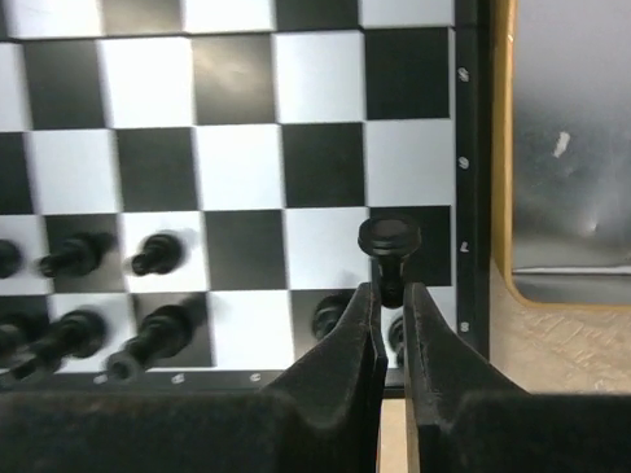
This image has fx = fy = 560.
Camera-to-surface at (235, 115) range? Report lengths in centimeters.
21.3 cm.
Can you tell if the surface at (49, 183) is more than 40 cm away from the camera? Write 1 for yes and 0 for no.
0
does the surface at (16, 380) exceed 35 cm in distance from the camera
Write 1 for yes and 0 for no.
0
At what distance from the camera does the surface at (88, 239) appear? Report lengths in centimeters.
23.1 cm.
